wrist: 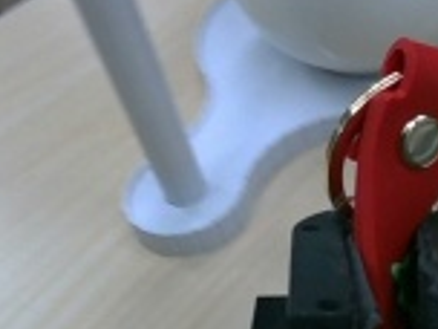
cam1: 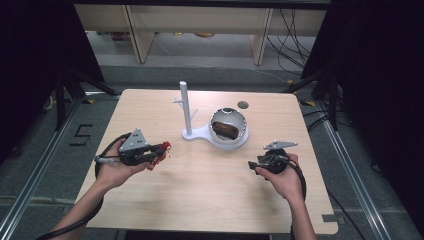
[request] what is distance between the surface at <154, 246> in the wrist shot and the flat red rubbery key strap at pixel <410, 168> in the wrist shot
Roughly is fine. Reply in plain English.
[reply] Around 8 inches.
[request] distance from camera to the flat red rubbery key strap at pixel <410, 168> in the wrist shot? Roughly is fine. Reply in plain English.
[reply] 4 inches or so.
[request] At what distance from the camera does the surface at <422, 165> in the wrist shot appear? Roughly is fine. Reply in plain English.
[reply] Around 4 inches.
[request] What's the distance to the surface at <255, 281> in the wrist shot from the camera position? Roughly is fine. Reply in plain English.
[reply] Approximately 11 inches.
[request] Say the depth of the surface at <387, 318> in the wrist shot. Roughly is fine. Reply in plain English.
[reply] About 4 inches from the camera.
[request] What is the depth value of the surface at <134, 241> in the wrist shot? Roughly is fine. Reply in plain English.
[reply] Depth: 12 inches.
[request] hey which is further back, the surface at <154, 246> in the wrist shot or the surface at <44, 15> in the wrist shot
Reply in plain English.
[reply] The surface at <44, 15> in the wrist shot is farther.
